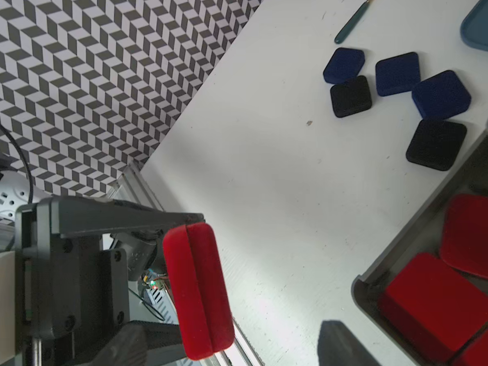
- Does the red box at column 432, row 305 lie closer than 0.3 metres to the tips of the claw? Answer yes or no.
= Yes
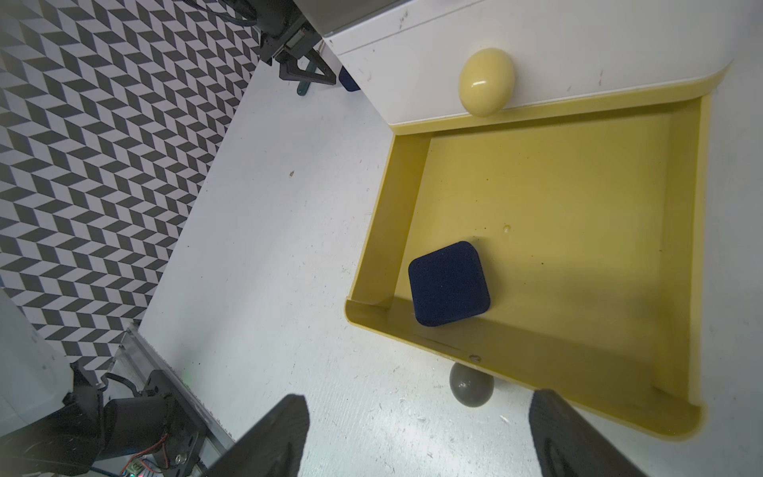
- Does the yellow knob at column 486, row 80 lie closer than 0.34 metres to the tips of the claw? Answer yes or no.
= Yes
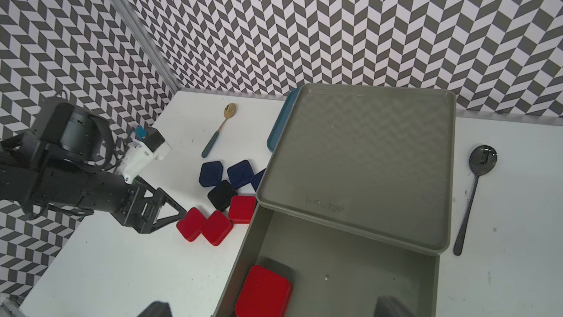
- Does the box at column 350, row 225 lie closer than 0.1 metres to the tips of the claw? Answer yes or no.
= No
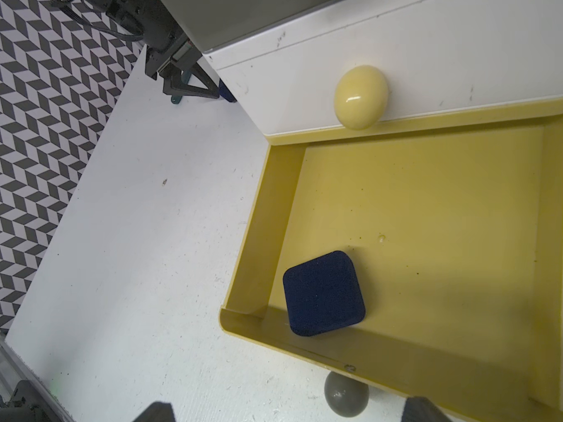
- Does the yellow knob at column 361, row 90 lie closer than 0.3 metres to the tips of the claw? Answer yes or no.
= Yes
